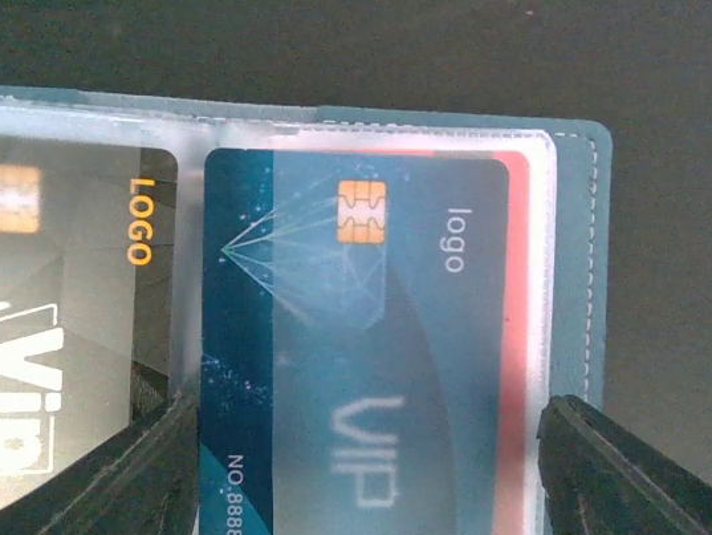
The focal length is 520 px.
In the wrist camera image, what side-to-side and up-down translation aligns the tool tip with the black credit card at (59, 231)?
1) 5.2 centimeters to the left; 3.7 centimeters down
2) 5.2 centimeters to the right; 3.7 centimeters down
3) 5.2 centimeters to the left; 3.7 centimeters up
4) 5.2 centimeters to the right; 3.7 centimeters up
3
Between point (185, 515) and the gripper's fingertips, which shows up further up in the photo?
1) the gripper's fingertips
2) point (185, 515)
1
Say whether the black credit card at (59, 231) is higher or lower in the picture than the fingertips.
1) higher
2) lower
1
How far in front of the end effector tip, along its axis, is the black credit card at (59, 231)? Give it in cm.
0.5 centimeters
